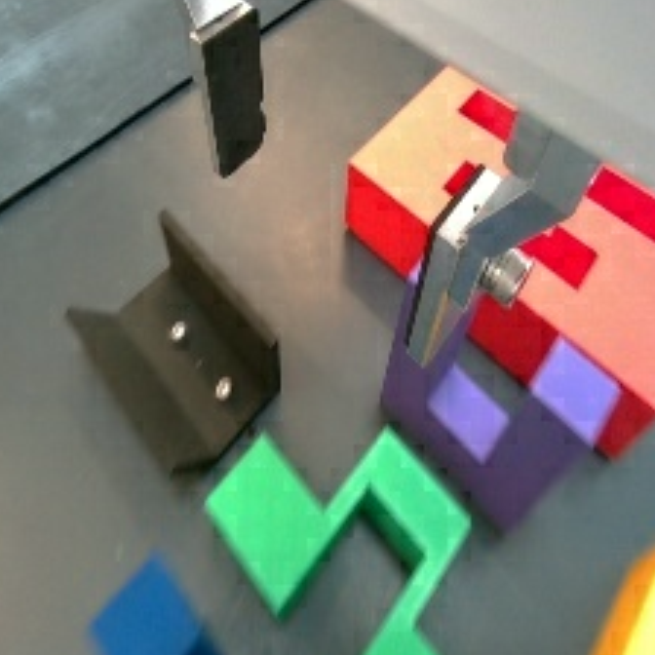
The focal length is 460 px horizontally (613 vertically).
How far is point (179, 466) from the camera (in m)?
0.26
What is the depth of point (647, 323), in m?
0.28
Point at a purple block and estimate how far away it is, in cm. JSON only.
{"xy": [568, 384], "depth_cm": 20.6}
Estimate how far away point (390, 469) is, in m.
0.26
